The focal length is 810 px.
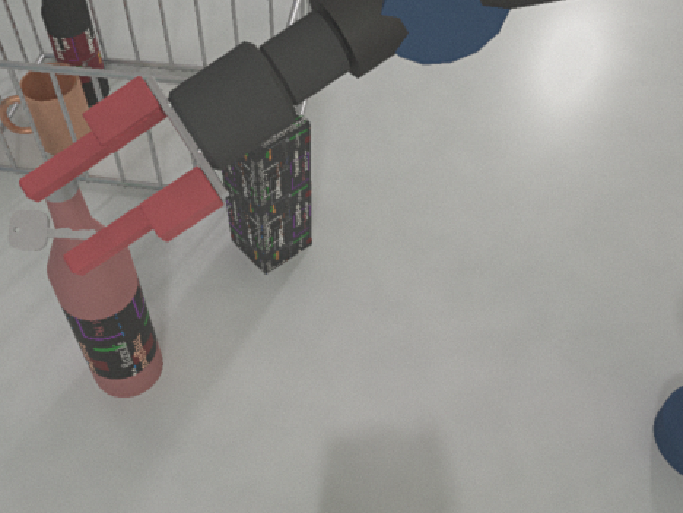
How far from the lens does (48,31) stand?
1.00 meters

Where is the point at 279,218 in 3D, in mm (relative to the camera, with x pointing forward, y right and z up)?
(870, -67, 41)

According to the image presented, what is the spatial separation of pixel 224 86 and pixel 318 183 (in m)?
0.55

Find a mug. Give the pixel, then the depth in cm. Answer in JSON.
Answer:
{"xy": [50, 110], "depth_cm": 97.4}

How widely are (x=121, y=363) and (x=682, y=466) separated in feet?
1.75

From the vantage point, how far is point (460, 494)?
2.550 feet

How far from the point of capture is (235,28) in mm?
1068

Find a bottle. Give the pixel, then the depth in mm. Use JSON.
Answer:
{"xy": [102, 304], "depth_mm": 693}

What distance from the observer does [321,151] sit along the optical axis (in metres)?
1.05

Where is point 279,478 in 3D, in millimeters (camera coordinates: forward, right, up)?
(779, -60, -215)

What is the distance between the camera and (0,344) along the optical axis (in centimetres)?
86.1

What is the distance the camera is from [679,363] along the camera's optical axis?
2.859 ft

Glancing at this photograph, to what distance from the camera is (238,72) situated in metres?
0.46

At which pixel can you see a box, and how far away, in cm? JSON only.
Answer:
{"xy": [272, 198], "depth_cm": 83.7}

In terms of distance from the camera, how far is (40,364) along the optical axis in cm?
84.7
